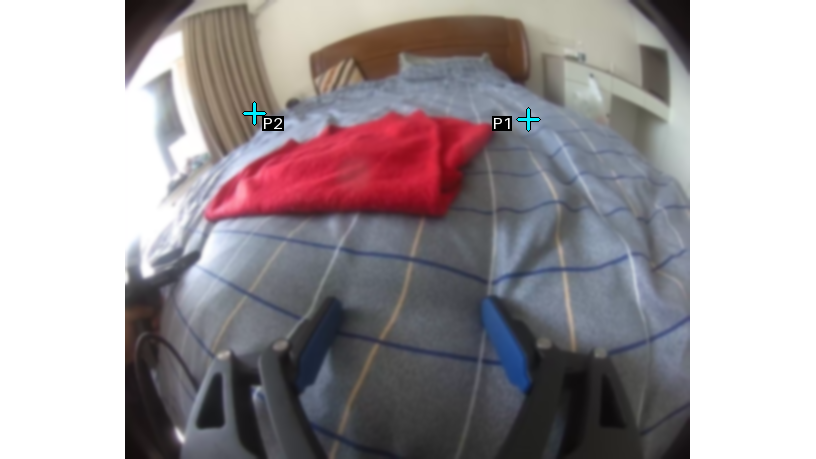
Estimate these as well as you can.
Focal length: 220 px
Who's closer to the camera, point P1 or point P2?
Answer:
Point P1.
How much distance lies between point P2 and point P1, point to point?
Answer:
254.0cm.
